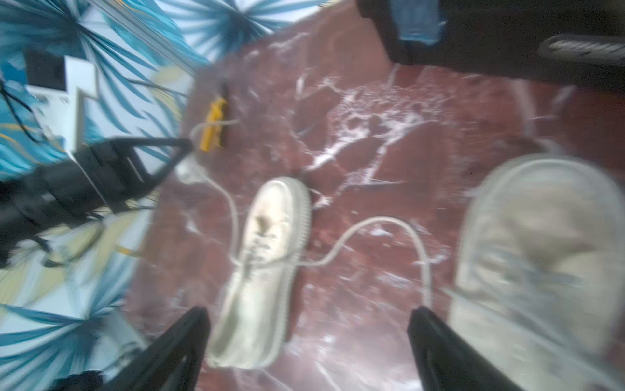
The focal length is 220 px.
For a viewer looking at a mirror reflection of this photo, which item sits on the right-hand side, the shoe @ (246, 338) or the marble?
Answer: The shoe.
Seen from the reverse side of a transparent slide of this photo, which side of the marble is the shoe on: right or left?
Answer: Right.
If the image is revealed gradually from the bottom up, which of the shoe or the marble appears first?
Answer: The shoe.
